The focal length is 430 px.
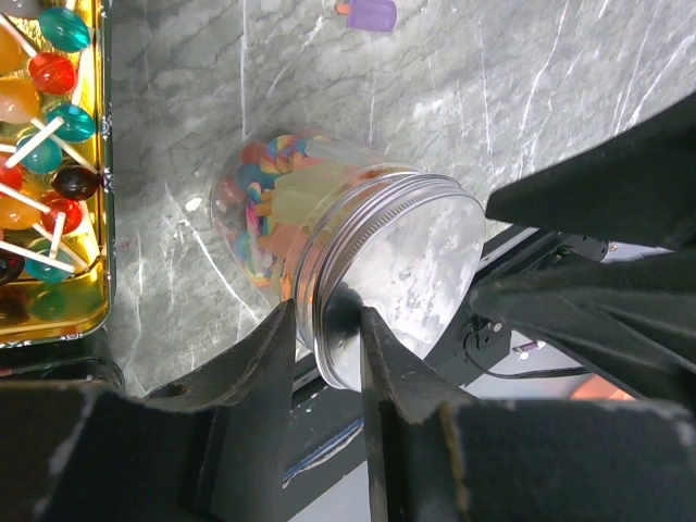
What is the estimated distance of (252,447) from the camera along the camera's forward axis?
0.077m

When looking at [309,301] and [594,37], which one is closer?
[309,301]

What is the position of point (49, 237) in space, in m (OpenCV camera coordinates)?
(-0.118, -0.010, 0.168)

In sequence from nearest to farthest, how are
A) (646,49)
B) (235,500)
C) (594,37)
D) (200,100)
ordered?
(235,500), (200,100), (594,37), (646,49)

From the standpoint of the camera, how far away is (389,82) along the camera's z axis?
239 mm

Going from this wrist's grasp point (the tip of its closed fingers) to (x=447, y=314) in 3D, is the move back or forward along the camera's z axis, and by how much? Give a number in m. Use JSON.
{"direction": "forward", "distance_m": 0.031}

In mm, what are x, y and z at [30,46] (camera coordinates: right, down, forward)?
(-106, -73, 142)

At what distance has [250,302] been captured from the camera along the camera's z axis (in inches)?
9.90

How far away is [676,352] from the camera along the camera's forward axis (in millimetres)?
119

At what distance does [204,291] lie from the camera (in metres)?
0.232

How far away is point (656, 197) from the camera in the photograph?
0.500ft

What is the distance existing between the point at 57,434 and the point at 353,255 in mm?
103

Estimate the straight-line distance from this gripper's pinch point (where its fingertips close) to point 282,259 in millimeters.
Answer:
26

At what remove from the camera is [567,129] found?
13.81 inches

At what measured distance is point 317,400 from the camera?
0.319 m

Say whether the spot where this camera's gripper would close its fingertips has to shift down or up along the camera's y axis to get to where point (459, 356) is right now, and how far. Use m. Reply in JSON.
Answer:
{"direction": "down", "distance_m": 0.069}

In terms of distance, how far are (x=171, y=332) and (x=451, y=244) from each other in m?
0.159

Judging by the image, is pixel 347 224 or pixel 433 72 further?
pixel 433 72

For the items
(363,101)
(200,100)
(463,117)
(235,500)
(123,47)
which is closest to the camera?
(235,500)

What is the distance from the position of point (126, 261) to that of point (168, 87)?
8.3 cm

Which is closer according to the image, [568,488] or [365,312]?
[568,488]

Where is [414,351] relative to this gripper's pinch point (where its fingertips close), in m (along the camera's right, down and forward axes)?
(0.034, 0.019, 0.026)

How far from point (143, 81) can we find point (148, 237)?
0.230 feet

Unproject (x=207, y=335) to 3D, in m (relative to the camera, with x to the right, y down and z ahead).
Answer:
(-0.080, 0.041, 0.245)

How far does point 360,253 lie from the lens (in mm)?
131

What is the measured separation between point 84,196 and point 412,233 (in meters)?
0.128

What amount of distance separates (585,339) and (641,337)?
1.8cm
